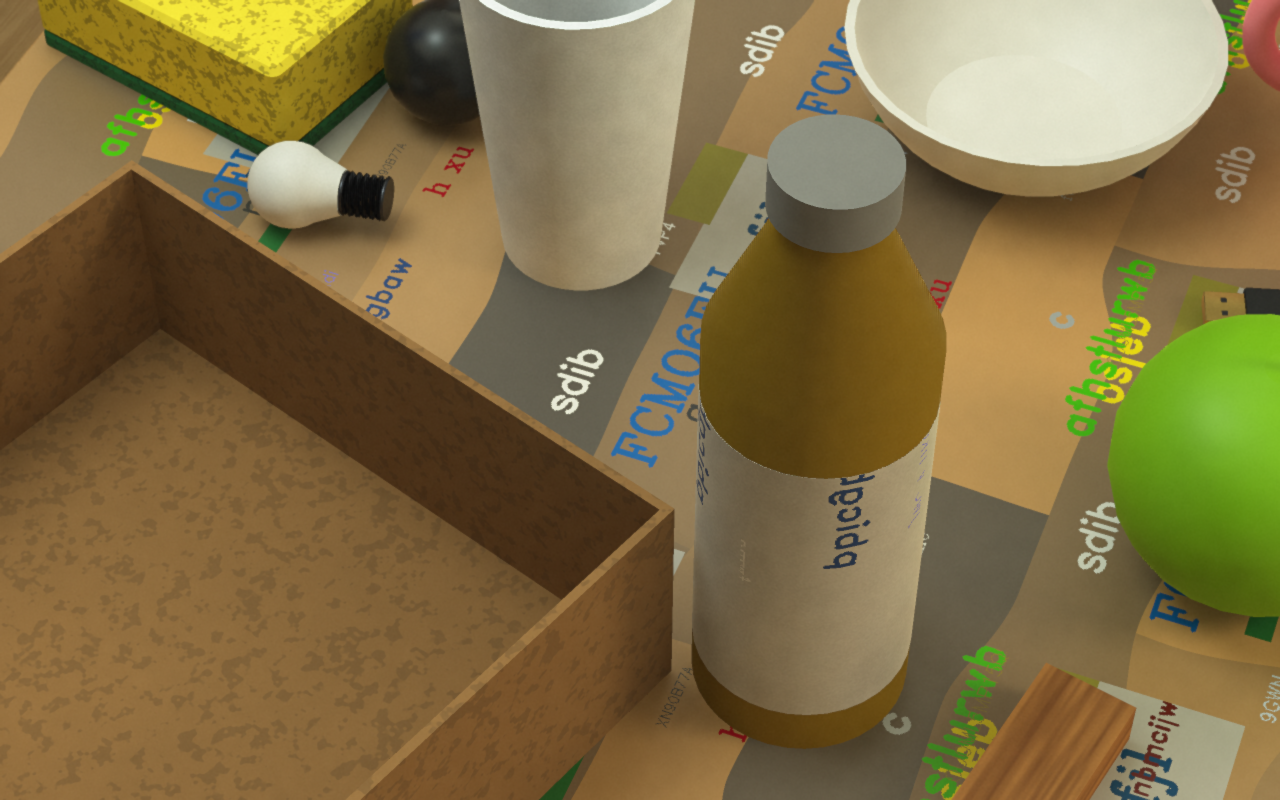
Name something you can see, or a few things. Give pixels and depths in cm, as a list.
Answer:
- bottle (815, 447): 62.8 cm
- bowl (1038, 84): 88.1 cm

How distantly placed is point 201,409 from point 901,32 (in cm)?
25.3

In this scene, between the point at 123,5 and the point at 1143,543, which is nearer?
the point at 1143,543

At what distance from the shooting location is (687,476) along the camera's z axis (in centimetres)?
77.7

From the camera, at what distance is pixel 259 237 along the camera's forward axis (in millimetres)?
839

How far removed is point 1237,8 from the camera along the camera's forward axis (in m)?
0.912

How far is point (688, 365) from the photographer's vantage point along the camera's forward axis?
2.641ft

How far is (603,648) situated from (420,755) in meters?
0.069

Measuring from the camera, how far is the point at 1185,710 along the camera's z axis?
2.375 ft

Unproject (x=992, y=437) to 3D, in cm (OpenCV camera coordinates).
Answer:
(10.0, 1.1, 78.7)

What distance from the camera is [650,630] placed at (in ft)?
2.322

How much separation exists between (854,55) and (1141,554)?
19.2 cm

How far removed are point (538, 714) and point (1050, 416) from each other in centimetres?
19.5

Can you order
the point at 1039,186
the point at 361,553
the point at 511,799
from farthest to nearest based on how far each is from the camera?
the point at 1039,186
the point at 361,553
the point at 511,799

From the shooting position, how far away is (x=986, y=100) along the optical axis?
0.876m

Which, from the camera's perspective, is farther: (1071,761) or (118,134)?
(118,134)

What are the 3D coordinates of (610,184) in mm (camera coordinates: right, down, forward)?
(-8, -61, 789)

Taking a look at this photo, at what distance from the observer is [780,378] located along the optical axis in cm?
62.0
